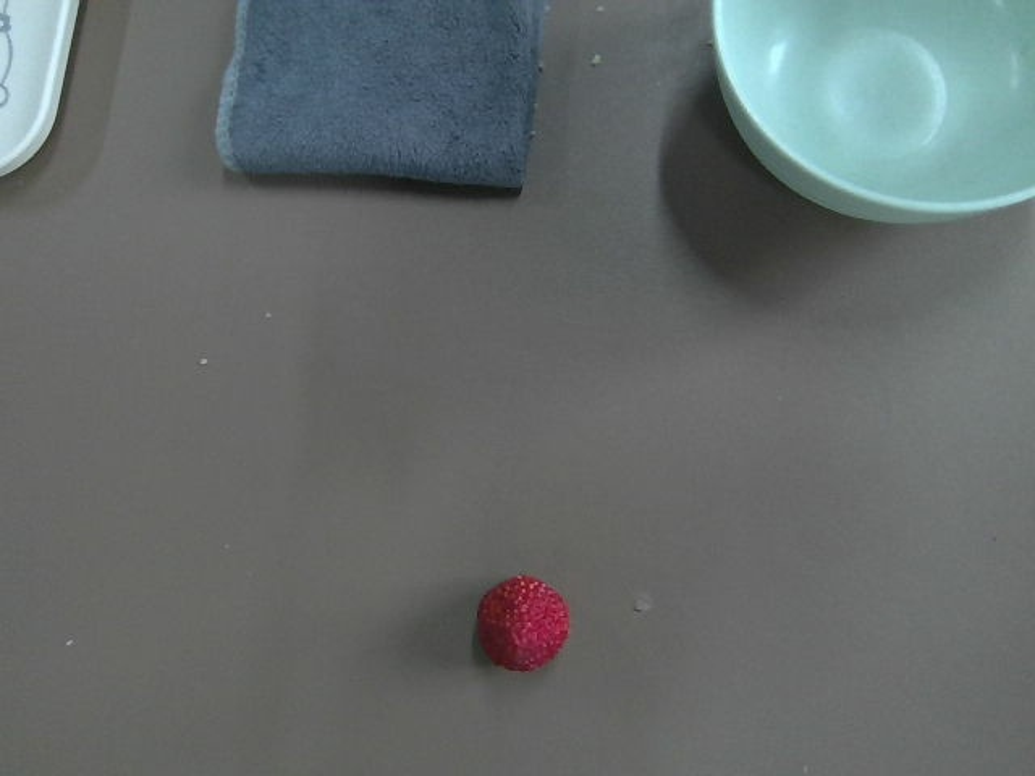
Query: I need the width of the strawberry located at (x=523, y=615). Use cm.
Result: 3.1 centimetres
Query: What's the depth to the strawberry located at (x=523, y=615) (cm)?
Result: 24.4 centimetres
